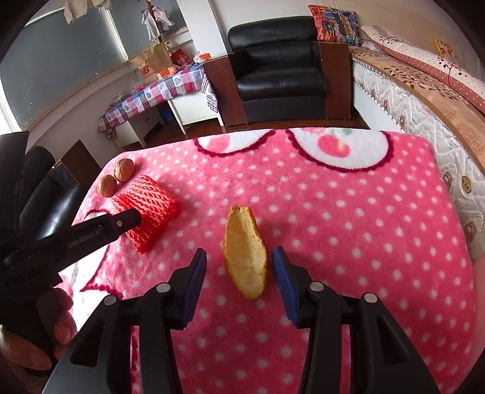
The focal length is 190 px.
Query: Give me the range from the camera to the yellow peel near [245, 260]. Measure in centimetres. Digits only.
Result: 12.2
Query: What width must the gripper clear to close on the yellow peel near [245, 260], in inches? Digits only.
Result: 1.2
